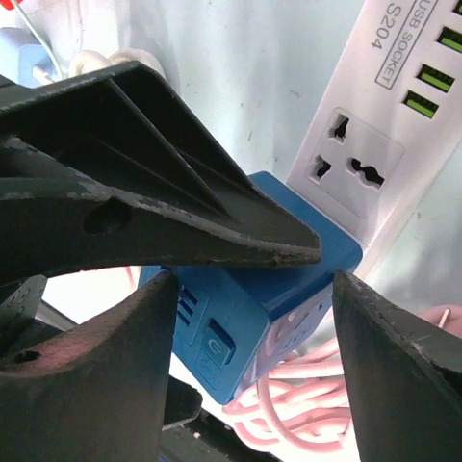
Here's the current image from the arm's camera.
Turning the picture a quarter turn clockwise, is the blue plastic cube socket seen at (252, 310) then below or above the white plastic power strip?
above
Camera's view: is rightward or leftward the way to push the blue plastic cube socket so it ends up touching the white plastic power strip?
rightward
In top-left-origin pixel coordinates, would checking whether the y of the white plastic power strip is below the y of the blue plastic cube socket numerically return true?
yes
